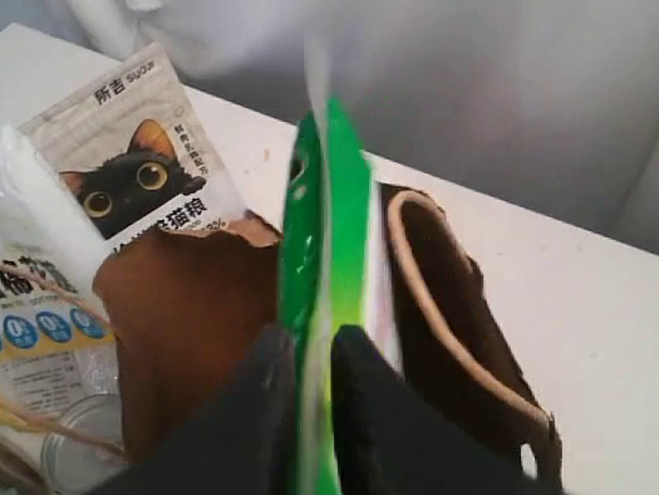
- how far away is the spot at (193, 368) from the cat-food pouch near (134, 166)
- ~0.272 m
